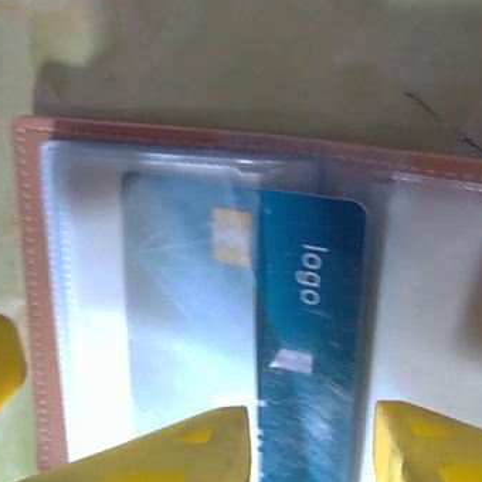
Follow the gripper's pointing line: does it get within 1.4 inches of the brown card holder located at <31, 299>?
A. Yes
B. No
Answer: B
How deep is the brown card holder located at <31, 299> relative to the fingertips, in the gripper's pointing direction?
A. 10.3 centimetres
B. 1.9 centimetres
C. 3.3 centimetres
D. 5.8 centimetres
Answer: D
